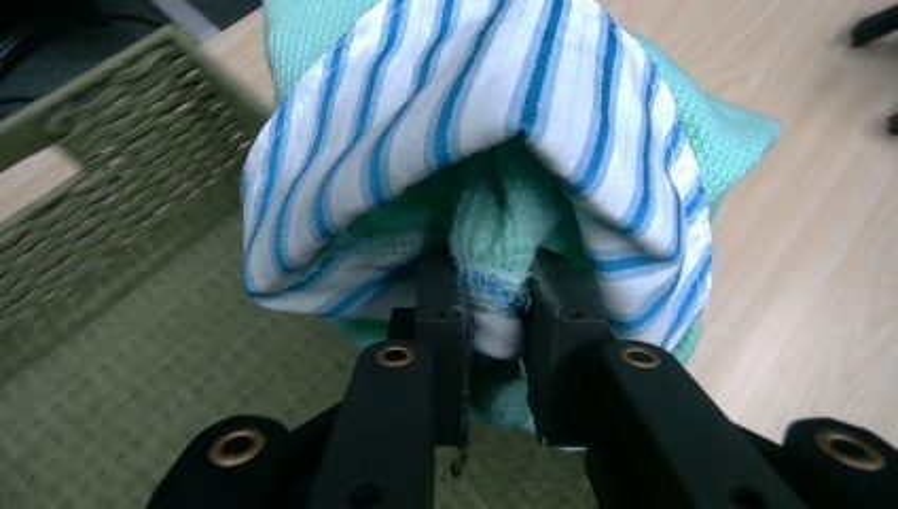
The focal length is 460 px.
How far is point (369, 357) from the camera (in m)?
0.070
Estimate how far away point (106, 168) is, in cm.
26.5
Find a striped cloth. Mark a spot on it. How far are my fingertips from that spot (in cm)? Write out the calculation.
Where the fingertips would meet: pixel (490, 280), depth ≈ 11.2 cm
Striped cloth: pixel (454, 81), depth ≈ 7.8 cm
Ahead = object depth - fingertip depth = 7.8 - 11.2 = -3.4 cm
Right of the fingertips ≈ -0.9 cm
Down from the fingertips ≈ -3.6 cm
Total distance = √(ahead² + right² + down²) = √((-3.4)² + (-0.9)² + (-3.6)²) = 5.0 cm
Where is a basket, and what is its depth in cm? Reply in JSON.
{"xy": [145, 355], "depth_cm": 28.2}
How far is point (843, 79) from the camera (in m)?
0.384
